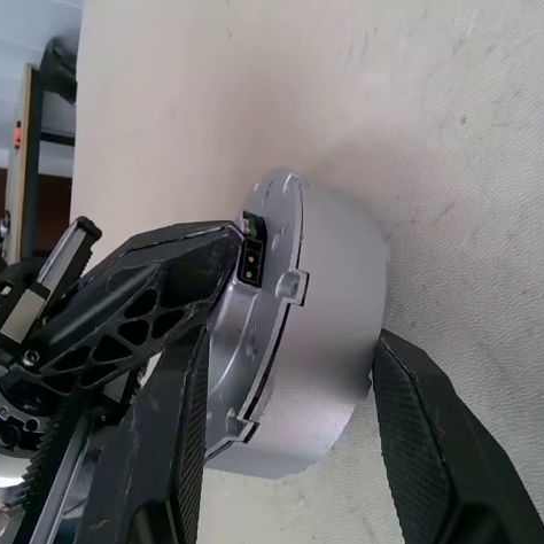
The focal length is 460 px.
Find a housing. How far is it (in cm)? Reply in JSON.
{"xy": [329, 300], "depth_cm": 9.9}
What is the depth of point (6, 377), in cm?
13.5
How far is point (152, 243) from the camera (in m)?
0.12
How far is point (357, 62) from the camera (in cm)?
14.1
